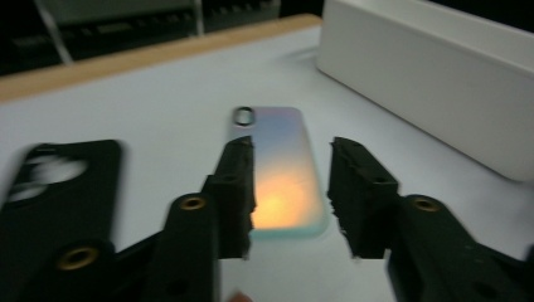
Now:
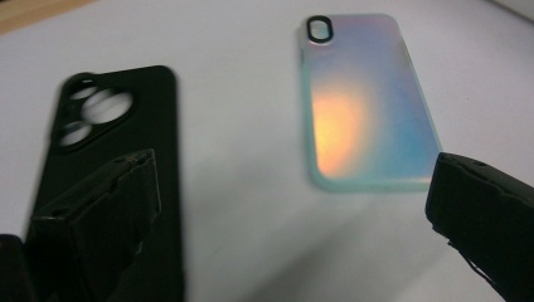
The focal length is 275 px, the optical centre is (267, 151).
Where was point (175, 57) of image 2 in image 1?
[125, 132]
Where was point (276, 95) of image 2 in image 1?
[206, 164]
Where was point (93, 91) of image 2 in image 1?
[54, 157]
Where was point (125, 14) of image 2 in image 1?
[90, 98]
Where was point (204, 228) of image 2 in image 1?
hidden
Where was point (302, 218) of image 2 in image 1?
hidden
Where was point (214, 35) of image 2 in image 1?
[163, 118]
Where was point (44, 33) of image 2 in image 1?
[15, 110]
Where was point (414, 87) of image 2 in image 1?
[311, 160]
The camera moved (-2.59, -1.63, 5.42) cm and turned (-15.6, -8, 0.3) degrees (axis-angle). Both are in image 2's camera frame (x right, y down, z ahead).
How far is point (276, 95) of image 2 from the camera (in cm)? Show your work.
Same point in image 1: (206, 164)
Lens distortion: small
Without the rotation = (206, 164) rotated by (15.6, 8, -0.3) degrees = (244, 89)
Shift in x = 244 − 276 = -32 px
Pixels from centre = 244 − 267 = -23 px
Depth = (focal length × move right − pixels from centre × move ahead) ÷ shift = (275 × (-2.59) − (-23) × 5.42) ÷ (-32) = (-712.25 − (-124.66)) ÷ (-32) = -587.59 ÷ (-32) = 18.4 cm
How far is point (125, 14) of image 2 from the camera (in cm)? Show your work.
Same point in image 1: (90, 98)
Lens distortion: small
Without the rotation = (90, 98) rotated by (15.6, 8, -0.3) degrees = (127, 23)
Shift in y = 23 − 14 = 9 px, too small to triangulate
Depth ≈ 23.8 cm
